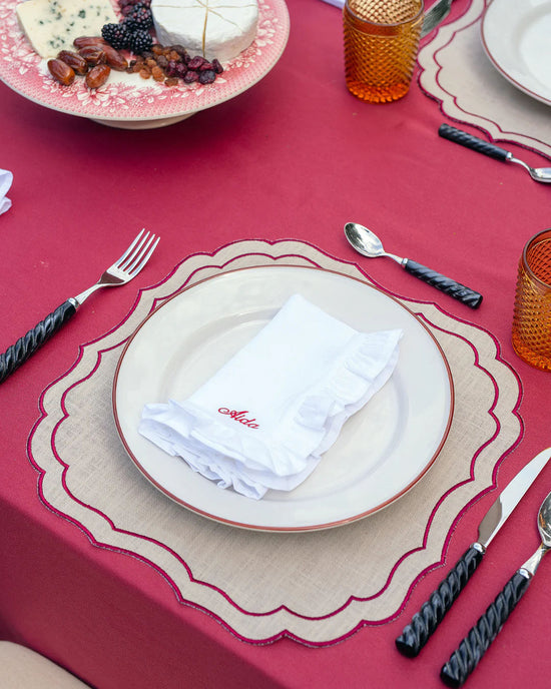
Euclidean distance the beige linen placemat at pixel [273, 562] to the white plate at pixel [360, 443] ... 115 mm
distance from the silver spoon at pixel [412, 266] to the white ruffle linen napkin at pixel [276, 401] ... 230 mm
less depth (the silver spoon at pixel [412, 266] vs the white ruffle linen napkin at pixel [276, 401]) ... the white ruffle linen napkin
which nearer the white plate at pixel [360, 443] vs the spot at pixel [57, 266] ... the white plate at pixel [360, 443]
